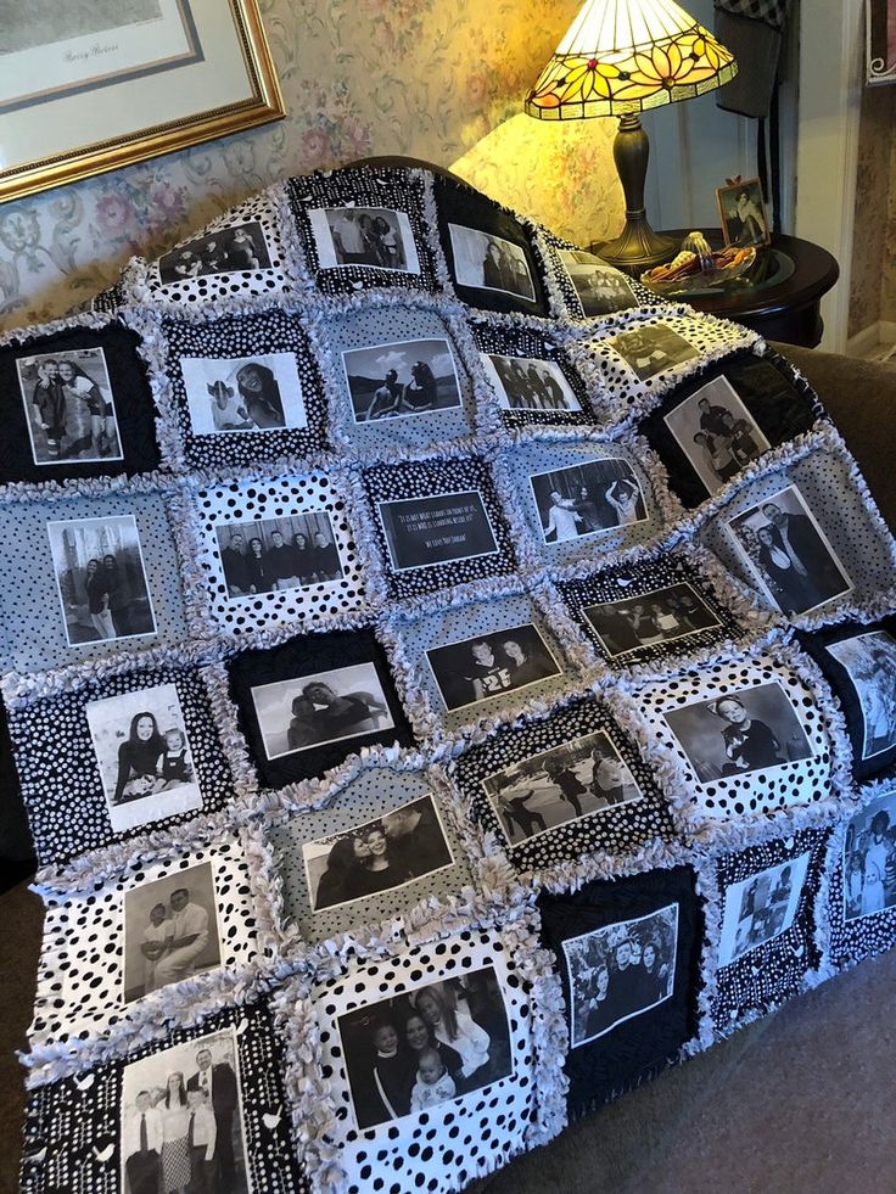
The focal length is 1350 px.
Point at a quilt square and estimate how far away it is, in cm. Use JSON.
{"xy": [163, 1109], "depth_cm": 110.7}
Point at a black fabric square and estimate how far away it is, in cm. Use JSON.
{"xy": [633, 991], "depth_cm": 125.5}
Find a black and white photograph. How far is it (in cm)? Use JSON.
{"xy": [425, 1047], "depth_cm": 114.7}
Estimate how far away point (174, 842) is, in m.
1.322
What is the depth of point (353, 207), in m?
1.645
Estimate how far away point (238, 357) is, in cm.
153.8
